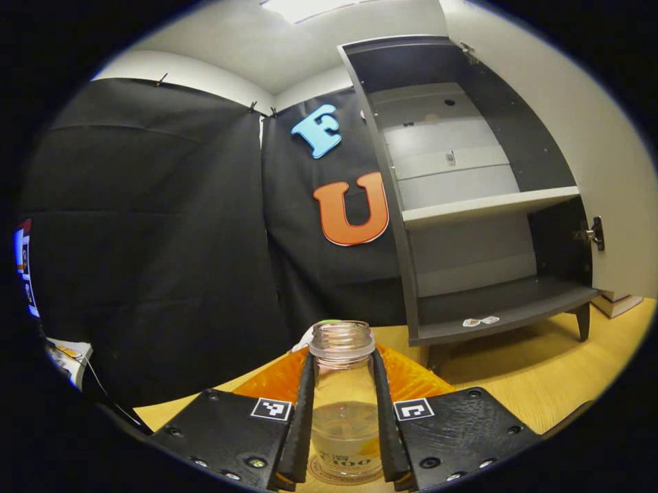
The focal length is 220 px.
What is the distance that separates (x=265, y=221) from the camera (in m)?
0.95

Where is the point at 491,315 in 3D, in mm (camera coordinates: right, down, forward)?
(253, 125, 261)

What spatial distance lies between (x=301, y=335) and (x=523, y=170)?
41.87 inches

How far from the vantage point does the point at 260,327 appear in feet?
2.73

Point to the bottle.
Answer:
(343,403)

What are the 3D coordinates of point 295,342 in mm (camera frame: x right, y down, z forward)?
(-163, 506, 926)

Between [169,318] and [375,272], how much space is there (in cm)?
78.0

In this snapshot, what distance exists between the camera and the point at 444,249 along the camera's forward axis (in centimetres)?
47.5

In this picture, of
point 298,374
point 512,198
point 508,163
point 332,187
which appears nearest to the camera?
point 298,374

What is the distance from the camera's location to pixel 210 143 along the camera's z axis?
78.8cm

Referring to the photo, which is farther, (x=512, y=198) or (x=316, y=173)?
(x=316, y=173)

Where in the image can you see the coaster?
(347, 476)

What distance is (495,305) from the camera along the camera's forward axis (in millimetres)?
297

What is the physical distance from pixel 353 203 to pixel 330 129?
1.573 feet

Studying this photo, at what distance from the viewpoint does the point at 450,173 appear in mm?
484

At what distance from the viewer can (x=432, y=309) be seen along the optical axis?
1.260 feet

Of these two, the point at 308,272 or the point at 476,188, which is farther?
the point at 308,272

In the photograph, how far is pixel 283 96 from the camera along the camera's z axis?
66.31 inches

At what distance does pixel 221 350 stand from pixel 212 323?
0.427ft
